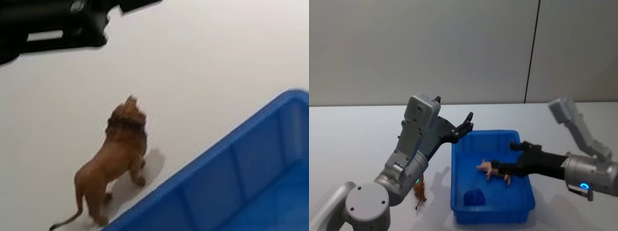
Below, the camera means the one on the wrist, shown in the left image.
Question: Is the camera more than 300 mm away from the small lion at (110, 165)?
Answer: yep

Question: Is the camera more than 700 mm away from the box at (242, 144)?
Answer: nope

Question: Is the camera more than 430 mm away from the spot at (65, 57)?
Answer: yep

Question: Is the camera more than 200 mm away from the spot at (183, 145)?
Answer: yep

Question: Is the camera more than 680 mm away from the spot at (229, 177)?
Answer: nope

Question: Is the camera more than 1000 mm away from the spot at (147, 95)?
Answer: nope

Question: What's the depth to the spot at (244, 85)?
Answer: It's about 459 mm away.

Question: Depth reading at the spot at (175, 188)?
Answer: It's 294 mm away.

